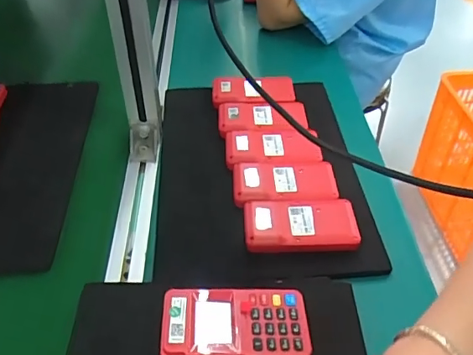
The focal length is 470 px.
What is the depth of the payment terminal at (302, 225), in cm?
52.4
